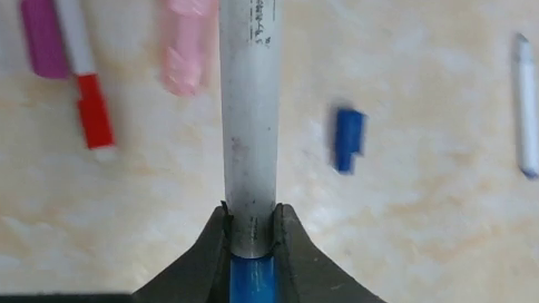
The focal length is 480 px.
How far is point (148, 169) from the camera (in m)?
0.24
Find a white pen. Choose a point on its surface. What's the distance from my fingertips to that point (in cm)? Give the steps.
Where the fingertips would meet: pixel (256, 216), depth ≈ 14.9 cm
White pen: pixel (525, 70), depth ≈ 27.4 cm
Ahead = object depth - fingertip depth = 27.4 - 14.9 = 12.5 cm
Right of the fingertips ≈ 15.4 cm
Down from the fingertips ≈ -6.7 cm
Distance = sqrt(ahead^2 + right^2 + down^2) = sqrt(12.5^2 + 15.4^2 + (-6.7)^2) = 20.9 cm
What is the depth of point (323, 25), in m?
0.24
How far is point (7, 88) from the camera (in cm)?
21.5
